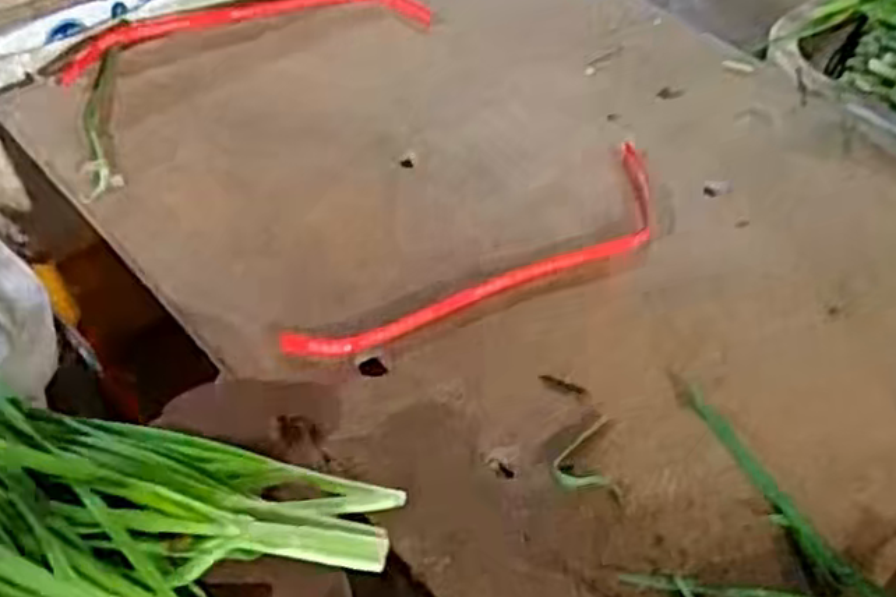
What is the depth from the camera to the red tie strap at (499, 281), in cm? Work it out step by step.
Edges: (288, 356), (644, 160)
Actual span across the line of sight ≈ 25.4 cm
Span in pixels = √((644 - 288)² + (356 - 160)²) = 406 px
Focal length ≈ 970 px
Distance from the camera = focal length · actual span / span in pixels = 970 · 25.4 / 406 = 60.7 cm
